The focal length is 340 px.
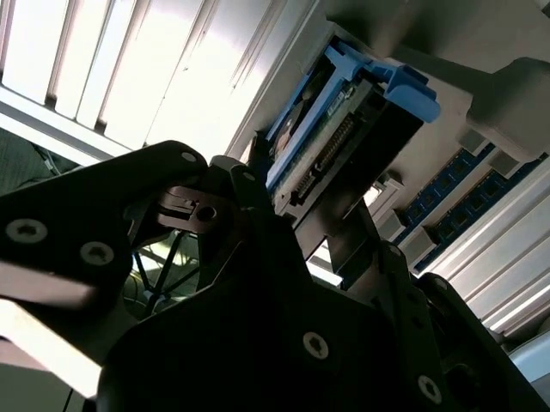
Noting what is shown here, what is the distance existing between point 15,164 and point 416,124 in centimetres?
145.2

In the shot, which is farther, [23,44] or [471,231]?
[471,231]

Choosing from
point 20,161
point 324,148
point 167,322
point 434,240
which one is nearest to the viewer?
point 167,322

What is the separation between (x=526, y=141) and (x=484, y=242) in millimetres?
241

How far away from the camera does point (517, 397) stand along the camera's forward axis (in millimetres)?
82

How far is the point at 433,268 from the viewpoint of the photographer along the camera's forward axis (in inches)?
13.60

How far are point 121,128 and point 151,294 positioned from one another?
872mm

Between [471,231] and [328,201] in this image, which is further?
[471,231]

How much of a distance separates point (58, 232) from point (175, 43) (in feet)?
0.704

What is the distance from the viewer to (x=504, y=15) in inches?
8.89

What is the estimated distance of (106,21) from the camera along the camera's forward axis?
0.769ft

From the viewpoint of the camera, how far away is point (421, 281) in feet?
0.387

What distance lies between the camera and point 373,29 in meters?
0.230

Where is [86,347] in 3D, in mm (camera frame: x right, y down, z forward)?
(-34, 26, 61)

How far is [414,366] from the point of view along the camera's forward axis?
2.77 inches

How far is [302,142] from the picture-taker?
0.153m

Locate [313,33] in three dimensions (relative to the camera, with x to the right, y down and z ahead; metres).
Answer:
(0.027, -0.119, 0.234)

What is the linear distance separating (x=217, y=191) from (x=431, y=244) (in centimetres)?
24.4

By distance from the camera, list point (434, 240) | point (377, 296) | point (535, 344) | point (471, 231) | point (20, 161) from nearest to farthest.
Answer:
point (377, 296) < point (434, 240) < point (471, 231) < point (535, 344) < point (20, 161)

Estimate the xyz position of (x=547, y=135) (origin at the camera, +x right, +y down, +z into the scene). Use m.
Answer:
(0.100, -0.025, 0.122)

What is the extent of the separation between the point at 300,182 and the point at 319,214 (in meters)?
0.014

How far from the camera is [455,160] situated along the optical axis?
0.270 meters

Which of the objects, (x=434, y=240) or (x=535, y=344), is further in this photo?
(x=535, y=344)
